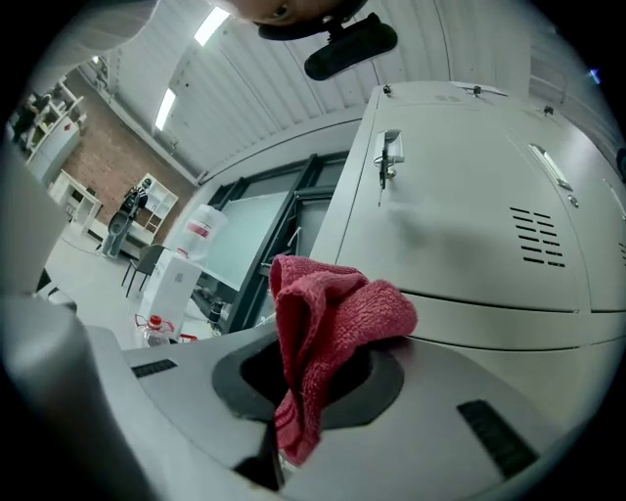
Input: is the camera less than 0.03 meters away from the cloth at (328, 322)
Reply YES or NO.
Output: NO
Input: How far does the camera sit from the spot at (416, 226) (m)?
Output: 0.122
Input: Is the spot at (325, 134) more distant from the camera than 0.9 meters? Reply YES or NO.
Output: YES
Input: I'd like to know the distance between the cloth at (328, 322) and the spot at (315, 353). [m]
Output: 0.018
Input: What's the length of the vector from the spot at (265, 296) to the spot at (416, 226) (m)?
Output: 1.290
